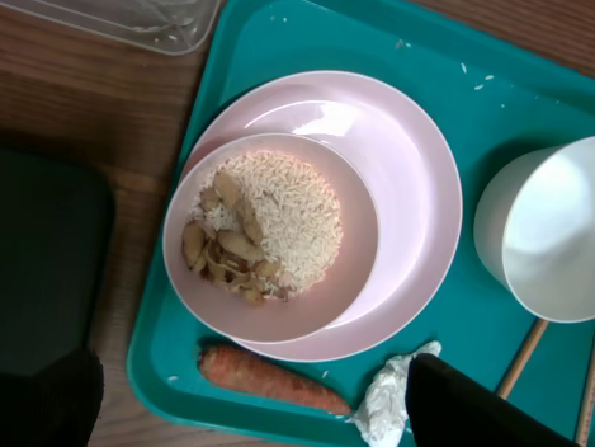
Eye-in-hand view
Seen from the camera, the spot at pixel [547, 213] lies further off than the spot at pixel [37, 84] by about 8.8 cm.
Straight-line distance, the spot at pixel [37, 84] to the spot at pixel [70, 136]: 3.4 cm.
Along the camera's viewing axis, the spot at pixel [70, 136] is 23.6 cm out.
Taking the spot at pixel [169, 255] as the reference, the spot at pixel [419, 130] is farther away by 5.2 cm.
The spot at pixel [112, 211] is at a depth of 25.0 cm.
The spot at pixel [71, 192] and the spot at pixel [112, 211] are 2.6 cm apart.
